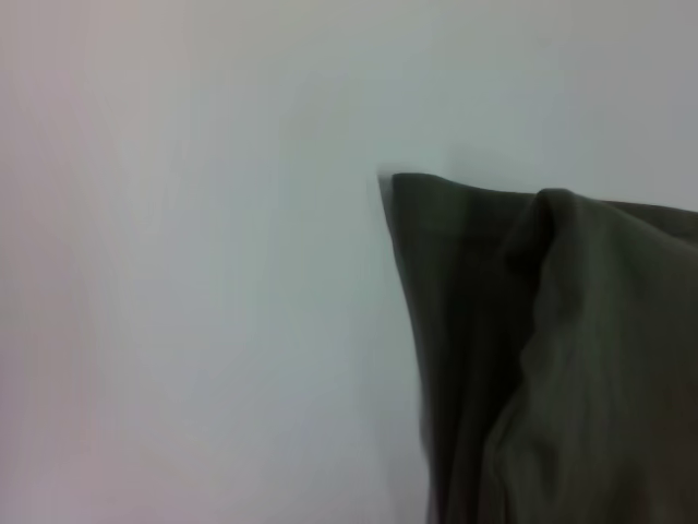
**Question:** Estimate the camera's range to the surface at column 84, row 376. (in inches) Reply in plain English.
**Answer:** The camera sees the surface at column 84, row 376 at a depth of 6.4 in.

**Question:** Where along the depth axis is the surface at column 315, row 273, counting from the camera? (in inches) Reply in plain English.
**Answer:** The surface at column 315, row 273 lies at roughly 7.9 in from the camera.

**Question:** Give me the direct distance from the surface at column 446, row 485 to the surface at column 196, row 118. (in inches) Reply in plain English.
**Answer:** The distance of the surface at column 446, row 485 from the surface at column 196, row 118 is about 5.3 in.

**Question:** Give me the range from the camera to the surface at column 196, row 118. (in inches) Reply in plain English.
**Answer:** The surface at column 196, row 118 sits 7.7 in from the camera.

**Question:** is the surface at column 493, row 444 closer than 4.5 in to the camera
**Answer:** No

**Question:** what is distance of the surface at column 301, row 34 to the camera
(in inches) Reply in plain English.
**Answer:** Measured from the camera, the surface at column 301, row 34 is 8.7 in away.

